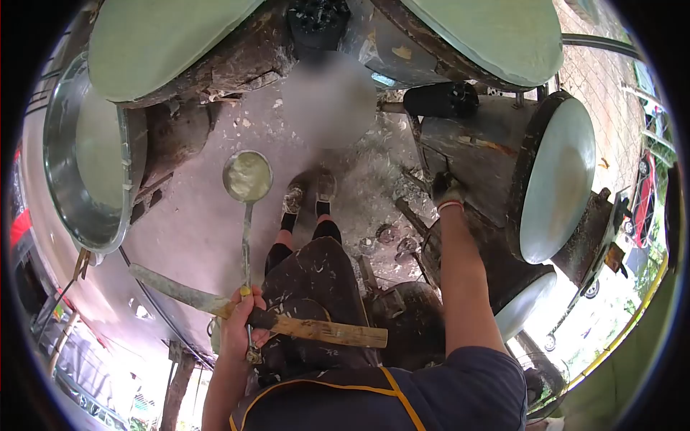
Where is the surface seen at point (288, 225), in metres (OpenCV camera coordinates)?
(-0.283, 0.034, 1.042)

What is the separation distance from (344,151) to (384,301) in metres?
0.746

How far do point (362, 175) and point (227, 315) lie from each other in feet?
3.091

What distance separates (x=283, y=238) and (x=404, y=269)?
87.3 centimetres

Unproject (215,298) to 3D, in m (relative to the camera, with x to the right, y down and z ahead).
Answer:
(-0.185, 0.112, 0.255)

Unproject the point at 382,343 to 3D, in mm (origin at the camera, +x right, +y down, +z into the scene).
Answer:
(51, 179, 279)

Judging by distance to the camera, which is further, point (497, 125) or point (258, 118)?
point (258, 118)

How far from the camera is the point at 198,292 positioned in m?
0.250

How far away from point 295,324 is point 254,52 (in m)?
0.455

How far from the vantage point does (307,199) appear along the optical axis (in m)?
1.057

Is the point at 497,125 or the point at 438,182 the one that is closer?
the point at 497,125

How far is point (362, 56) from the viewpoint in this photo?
0.390 metres

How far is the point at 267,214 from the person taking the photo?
1077mm

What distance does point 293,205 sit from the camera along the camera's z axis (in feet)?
3.390

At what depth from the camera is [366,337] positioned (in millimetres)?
278

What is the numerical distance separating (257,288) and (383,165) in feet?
2.993

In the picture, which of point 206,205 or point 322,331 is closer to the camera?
point 322,331

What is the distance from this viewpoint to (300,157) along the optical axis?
1016mm

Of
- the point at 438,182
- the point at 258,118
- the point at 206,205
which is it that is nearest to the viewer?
the point at 438,182

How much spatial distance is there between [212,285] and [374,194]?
1.239 meters

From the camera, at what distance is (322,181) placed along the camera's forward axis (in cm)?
103.9

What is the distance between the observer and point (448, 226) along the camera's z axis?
45.1 centimetres

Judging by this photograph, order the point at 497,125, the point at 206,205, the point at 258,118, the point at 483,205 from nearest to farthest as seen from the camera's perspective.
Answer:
the point at 497,125 < the point at 483,205 < the point at 258,118 < the point at 206,205
